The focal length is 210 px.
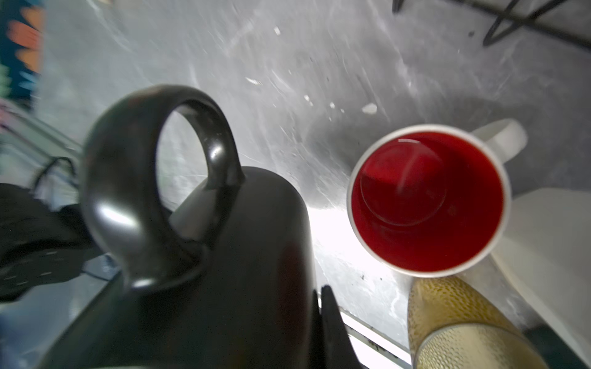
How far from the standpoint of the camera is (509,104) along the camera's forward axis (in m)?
0.15

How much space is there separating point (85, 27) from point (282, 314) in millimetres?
421

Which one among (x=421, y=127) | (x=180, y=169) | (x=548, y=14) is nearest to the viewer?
(x=421, y=127)

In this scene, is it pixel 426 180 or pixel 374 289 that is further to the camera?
pixel 374 289

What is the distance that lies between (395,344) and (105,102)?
45.3cm

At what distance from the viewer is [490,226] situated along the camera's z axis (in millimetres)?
110

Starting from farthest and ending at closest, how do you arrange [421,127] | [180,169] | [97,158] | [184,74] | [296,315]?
[180,169]
[184,74]
[421,127]
[296,315]
[97,158]

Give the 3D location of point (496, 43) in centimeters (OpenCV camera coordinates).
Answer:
(16.0, -10.5, 15.0)

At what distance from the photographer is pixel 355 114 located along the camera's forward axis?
0.637 ft

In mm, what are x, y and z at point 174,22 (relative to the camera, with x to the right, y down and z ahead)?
(-138, -175, 244)

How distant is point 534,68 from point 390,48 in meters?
0.11

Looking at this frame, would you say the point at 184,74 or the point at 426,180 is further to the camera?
the point at 184,74

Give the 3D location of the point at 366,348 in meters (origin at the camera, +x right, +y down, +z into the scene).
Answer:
(0.078, 0.166, 0.225)

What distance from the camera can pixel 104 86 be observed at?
0.29m

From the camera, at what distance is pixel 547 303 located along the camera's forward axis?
0.304 feet

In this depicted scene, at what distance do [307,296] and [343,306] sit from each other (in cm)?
18.1

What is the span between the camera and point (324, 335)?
0.07 metres

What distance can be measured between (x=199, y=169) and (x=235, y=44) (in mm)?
140

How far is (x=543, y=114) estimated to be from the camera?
14.7 cm

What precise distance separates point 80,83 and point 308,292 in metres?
0.42

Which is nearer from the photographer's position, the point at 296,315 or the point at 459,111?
the point at 296,315

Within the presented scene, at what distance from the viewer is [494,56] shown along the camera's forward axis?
0.499ft

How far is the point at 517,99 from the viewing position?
0.15m
